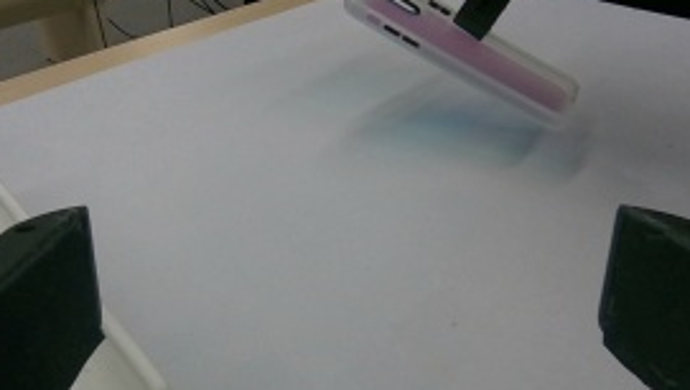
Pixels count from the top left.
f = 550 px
Locate the case with one point. It may not be in the frame, in which case answer "None".
(518, 77)

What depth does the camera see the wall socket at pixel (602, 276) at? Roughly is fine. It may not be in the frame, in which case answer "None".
None

